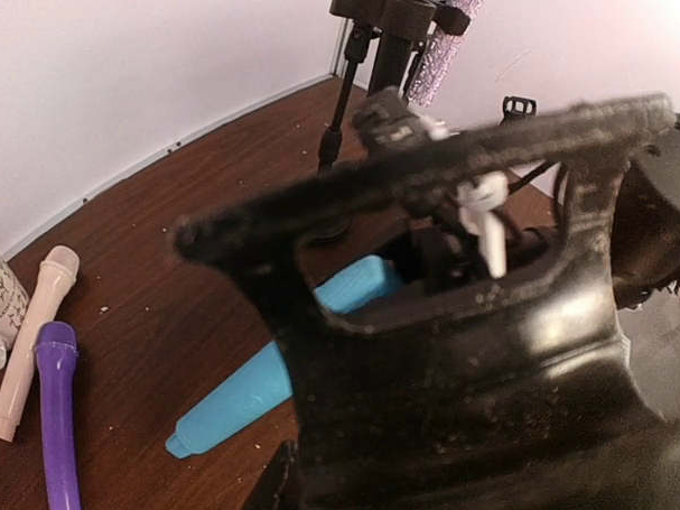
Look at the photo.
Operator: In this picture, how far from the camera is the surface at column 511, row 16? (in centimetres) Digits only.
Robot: 61.9
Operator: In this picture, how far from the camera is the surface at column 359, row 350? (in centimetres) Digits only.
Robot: 6.5
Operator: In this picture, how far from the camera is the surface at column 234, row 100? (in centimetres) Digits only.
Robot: 68.2
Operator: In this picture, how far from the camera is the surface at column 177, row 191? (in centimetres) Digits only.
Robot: 52.3
